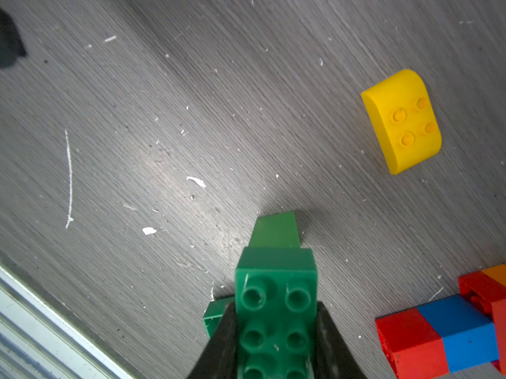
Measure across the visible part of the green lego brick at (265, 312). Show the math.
Actual size ≈ 3.0 cm
Edges: (236, 312), (316, 313)
Size in pixels = √((316 − 236)² + (313 − 312)²) = 80 px
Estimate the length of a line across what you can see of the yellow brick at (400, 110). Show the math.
Actual size ≈ 5.7 cm
Edges: (388, 78), (420, 161)
Size in pixels = √((420 − 388)² + (161 − 78)²) = 89 px
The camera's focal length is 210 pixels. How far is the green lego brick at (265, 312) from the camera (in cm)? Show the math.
Distance = focal length × actual size / size in pixels = 210 × 3.0 / 80 = 7.9 cm
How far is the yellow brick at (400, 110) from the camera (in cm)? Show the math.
Distance = focal length × actual size / size in pixels = 210 × 5.7 / 89 = 13.4 cm
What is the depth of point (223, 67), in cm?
15.5
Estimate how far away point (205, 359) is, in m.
0.06
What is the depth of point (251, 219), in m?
0.18
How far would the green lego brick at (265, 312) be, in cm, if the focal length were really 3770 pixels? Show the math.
Distance = focal length × actual size / size in pixels = 3770 × 3.0 / 80 = 141.4 cm
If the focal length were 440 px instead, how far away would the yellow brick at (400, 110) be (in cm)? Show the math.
Distance = focal length × actual size / size in pixels = 440 × 5.7 / 89 = 28.2 cm
